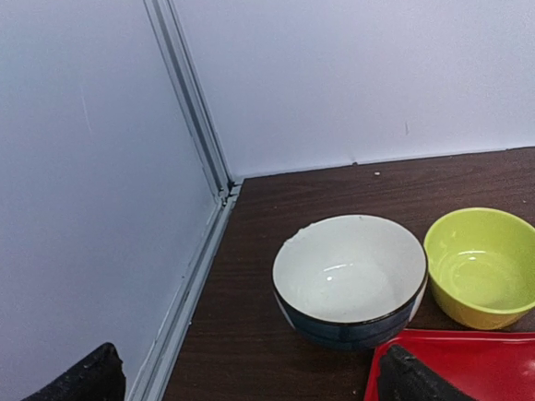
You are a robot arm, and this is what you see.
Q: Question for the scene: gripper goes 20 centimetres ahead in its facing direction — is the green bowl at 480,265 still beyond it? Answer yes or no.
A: No.
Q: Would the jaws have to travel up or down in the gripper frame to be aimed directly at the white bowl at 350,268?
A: In the end effector's frame, the vertical direction toward the white bowl at 350,268 is down.
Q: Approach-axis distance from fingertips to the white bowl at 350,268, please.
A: Estimated 5.6 inches.
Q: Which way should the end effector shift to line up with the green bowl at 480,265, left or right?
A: Right!
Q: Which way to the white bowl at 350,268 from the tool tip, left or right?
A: Easy: right.
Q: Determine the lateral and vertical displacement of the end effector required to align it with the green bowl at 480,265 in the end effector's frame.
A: Go 8.2 inches to the right and 2.2 inches down.
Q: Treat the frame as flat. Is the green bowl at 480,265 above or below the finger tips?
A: In the frame, the green bowl at 480,265 is above the finger tips.
